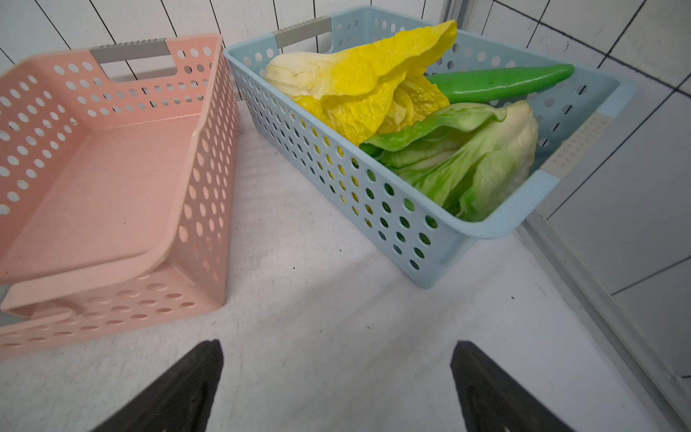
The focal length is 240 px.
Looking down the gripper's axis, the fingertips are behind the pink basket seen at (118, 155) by 0.22m.
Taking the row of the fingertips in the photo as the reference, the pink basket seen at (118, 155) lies above it.
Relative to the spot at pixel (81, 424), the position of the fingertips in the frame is higher.
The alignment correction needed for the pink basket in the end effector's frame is 0.26m to the left and 0.02m up.
